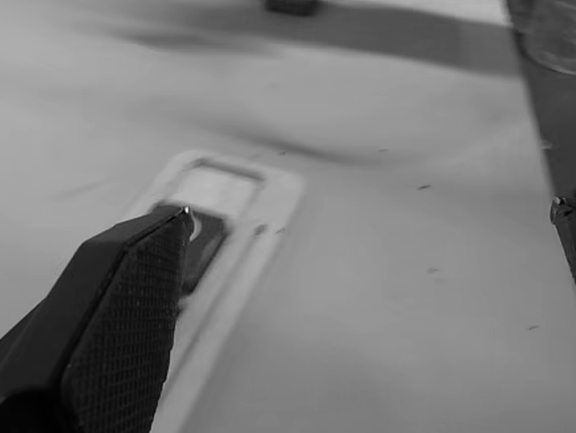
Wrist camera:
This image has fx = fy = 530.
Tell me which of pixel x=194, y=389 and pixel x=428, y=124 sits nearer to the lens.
That's pixel x=194, y=389.

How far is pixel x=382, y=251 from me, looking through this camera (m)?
Looks like 0.197 meters.

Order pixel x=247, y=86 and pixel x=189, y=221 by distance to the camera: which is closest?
The closer one is pixel x=189, y=221.

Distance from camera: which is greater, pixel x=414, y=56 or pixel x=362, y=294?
That would be pixel x=414, y=56.

